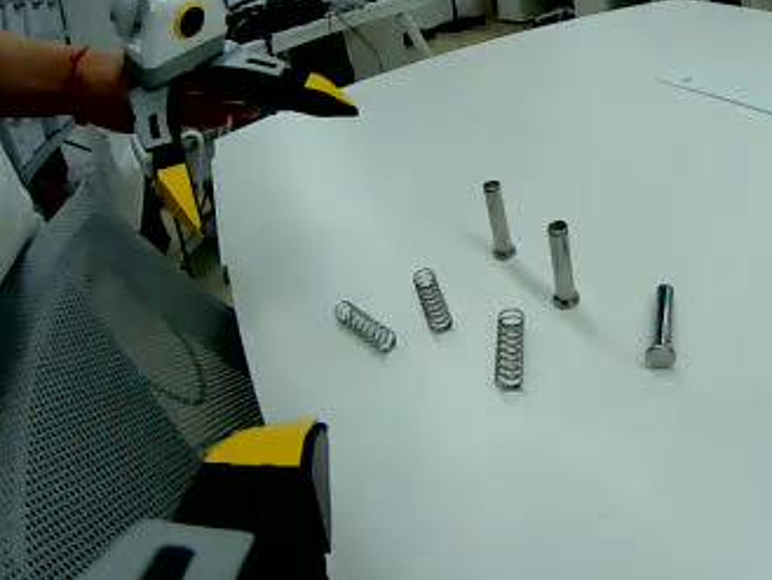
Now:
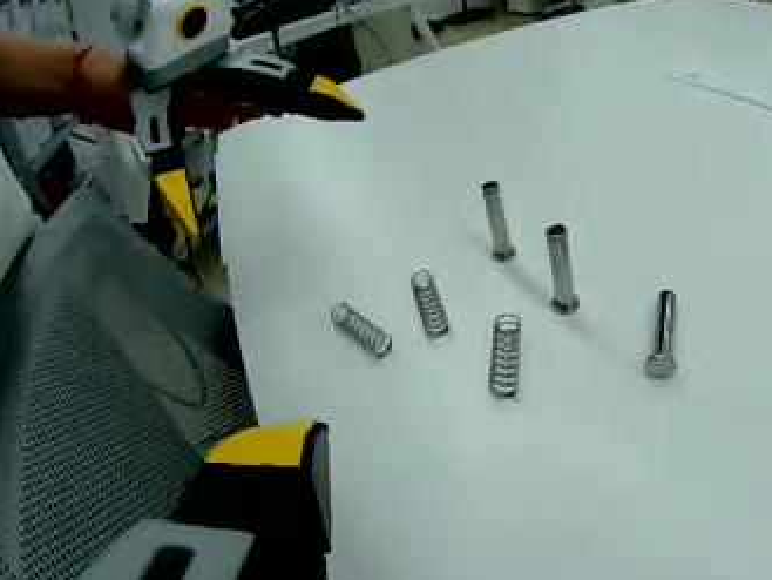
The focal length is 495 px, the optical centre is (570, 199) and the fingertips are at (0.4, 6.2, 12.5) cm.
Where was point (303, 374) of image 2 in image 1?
[307, 371]
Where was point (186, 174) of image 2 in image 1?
[187, 170]
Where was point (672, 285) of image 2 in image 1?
[669, 280]
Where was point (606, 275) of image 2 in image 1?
[605, 273]
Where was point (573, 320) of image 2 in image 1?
[574, 315]
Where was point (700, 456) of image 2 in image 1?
[701, 446]
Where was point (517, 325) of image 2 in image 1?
[520, 319]
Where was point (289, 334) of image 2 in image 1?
[291, 332]
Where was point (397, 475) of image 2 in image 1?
[404, 469]
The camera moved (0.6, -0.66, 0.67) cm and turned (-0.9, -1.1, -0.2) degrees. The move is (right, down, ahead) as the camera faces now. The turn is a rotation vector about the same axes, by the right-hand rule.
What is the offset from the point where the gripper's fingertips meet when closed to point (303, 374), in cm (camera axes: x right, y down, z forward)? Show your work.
Same point in image 1: (307, 371)
Lens distortion: too large to triangulate
Estimated depth: about 26.7 cm
Right of the camera: about -16.9 cm
Down from the camera: about 11.1 cm
From the fingertips = (right, down, depth) - fingertips = (-16.9, 11.1, 26.7) - (0.4, 6.2, 12.5) = (-17.3, 4.9, 14.2) cm
Between the fingers? no
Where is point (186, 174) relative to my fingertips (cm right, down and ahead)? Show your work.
Same point in image 1: (187, 170)
Lens distortion: too large to triangulate
Estimated depth: about 22.9 cm
Right of the camera: about -22.8 cm
Down from the camera: about -1.4 cm
From the fingertips = (right, down, depth) - fingertips = (-22.8, -1.4, 22.9) - (0.4, 6.2, 12.5) = (-23.2, -7.6, 10.4) cm
Between the fingers? no
